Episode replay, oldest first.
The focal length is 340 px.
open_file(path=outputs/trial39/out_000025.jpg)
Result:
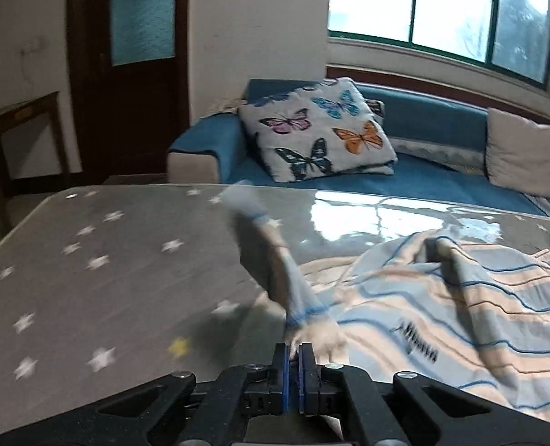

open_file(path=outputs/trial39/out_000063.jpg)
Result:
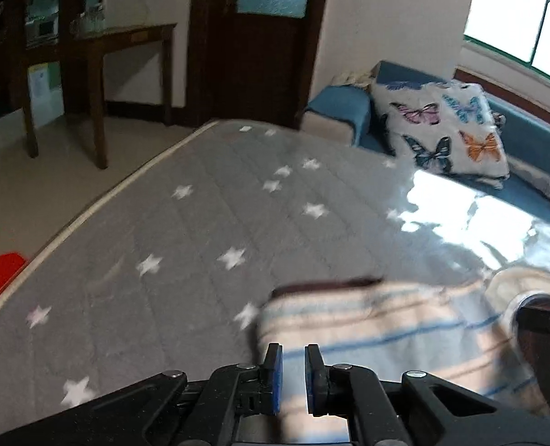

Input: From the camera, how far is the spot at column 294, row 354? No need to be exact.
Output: About 0.2m from the camera.
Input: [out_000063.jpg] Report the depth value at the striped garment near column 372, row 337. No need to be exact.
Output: Approximately 0.2m.
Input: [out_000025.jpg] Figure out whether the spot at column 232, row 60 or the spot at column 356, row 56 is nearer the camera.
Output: The spot at column 232, row 60 is closer.
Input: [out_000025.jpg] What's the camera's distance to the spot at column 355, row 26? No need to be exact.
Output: About 2.2m.
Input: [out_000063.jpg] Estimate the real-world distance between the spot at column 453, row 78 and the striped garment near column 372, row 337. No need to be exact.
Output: They're about 2.0m apart.
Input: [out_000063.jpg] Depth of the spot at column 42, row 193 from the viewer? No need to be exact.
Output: Depth: 1.6m.
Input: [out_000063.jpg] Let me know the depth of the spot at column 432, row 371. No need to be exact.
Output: Maybe 0.2m.
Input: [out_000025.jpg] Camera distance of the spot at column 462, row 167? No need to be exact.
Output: 1.7m.
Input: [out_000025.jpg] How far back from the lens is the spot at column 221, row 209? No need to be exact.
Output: The depth is 0.5m.
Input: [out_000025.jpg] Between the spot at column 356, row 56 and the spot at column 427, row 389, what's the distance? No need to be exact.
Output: Just about 2.4m.
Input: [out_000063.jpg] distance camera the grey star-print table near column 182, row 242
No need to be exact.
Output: About 0.3m from the camera.
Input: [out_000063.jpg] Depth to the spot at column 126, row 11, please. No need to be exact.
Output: Estimated at 1.9m.
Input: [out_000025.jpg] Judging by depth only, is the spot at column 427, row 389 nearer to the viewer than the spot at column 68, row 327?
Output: yes
